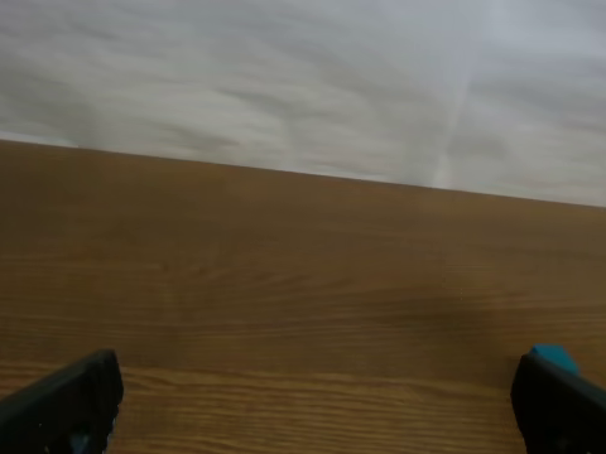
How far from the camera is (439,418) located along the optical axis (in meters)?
0.289

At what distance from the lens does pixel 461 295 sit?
41.9 centimetres

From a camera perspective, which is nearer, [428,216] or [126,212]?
[126,212]

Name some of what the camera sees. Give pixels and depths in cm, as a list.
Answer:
- pale wall [297, 88]: 57.6 cm

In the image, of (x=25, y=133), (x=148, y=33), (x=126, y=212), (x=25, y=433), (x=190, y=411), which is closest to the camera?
(x=25, y=433)

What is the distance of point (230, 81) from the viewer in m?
0.567

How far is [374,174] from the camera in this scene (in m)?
0.646

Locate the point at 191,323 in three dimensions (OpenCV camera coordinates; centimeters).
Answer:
(-9.1, 7.9, 33.6)

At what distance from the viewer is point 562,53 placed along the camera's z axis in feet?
1.835

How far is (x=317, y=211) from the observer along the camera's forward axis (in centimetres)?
53.7

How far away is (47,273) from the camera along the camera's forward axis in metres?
0.365

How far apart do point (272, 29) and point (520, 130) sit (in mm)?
396

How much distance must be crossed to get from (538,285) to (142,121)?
0.560 meters

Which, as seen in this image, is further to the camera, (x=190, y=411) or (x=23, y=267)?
(x=23, y=267)

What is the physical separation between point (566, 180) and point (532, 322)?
0.376 meters

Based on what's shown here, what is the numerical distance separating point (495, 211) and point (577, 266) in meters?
0.144

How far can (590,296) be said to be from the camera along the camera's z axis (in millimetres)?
448

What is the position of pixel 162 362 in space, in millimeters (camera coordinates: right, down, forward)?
(-102, 99, 299)
